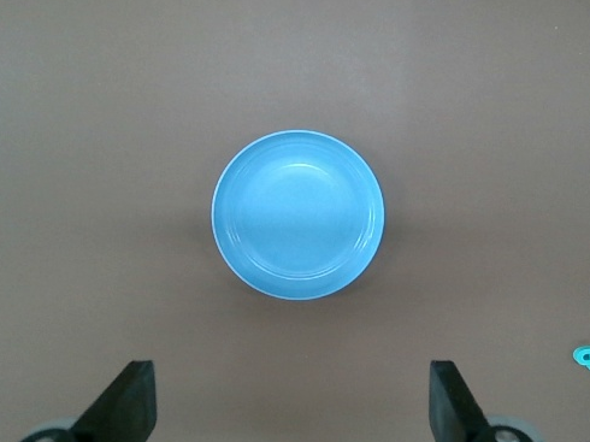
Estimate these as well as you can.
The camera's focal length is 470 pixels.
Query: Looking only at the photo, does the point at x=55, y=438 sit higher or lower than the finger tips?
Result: Lower.
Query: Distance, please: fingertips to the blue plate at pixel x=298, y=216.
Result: Approx. 38.7 cm.
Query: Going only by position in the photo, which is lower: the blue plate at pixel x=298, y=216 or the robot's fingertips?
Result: The robot's fingertips.
